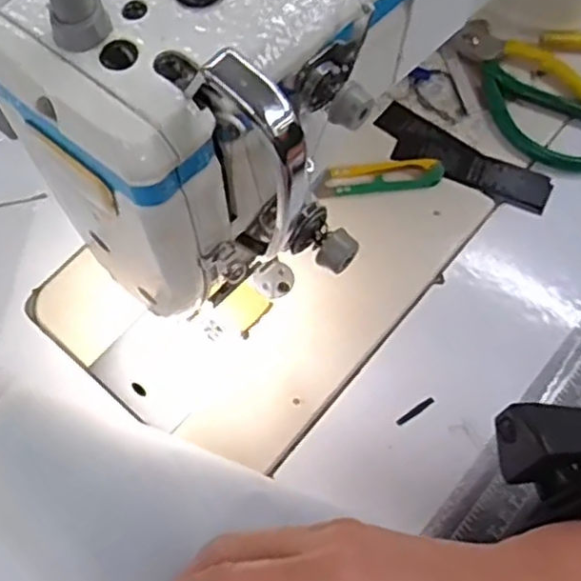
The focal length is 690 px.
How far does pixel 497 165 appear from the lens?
1.489 feet

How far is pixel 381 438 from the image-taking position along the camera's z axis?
0.383 m

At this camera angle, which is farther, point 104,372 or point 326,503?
point 104,372

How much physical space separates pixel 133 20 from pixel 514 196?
0.303 m

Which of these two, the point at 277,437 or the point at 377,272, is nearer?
the point at 277,437

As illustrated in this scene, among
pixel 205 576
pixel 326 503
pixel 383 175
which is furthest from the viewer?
pixel 383 175

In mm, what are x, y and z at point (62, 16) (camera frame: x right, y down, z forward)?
(-67, -80, 197)

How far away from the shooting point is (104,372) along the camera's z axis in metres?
0.397

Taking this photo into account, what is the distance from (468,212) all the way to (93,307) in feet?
0.782

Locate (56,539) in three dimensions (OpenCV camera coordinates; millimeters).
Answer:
(-102, 109, 300)

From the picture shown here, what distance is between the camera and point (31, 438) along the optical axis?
1.088ft

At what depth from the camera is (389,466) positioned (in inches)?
14.79

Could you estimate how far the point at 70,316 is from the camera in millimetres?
407

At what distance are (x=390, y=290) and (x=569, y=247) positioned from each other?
11.3cm

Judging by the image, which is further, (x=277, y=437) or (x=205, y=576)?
(x=277, y=437)

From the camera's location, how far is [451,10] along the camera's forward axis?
27.3 centimetres

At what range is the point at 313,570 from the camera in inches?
10.03

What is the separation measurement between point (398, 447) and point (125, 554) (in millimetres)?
153

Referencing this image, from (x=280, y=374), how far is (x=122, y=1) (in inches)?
9.26

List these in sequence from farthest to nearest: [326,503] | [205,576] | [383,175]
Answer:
1. [383,175]
2. [326,503]
3. [205,576]

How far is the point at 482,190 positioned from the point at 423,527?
0.688 ft

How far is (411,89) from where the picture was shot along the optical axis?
18.94 inches

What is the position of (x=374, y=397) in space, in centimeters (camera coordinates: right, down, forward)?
(4.7, 6.0, 39.5)
